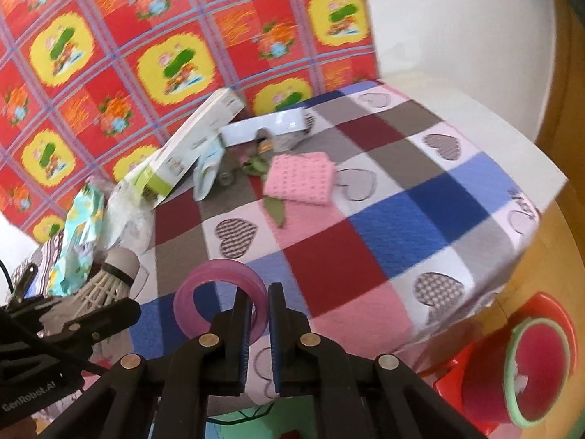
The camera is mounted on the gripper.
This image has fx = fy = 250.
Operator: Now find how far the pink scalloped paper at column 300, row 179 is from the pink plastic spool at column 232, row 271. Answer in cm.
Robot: 17.9
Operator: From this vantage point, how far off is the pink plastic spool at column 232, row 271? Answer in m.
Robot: 0.112
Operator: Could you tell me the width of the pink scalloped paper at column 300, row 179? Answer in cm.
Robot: 5.3
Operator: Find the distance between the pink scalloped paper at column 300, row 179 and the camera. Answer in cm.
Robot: 26.7
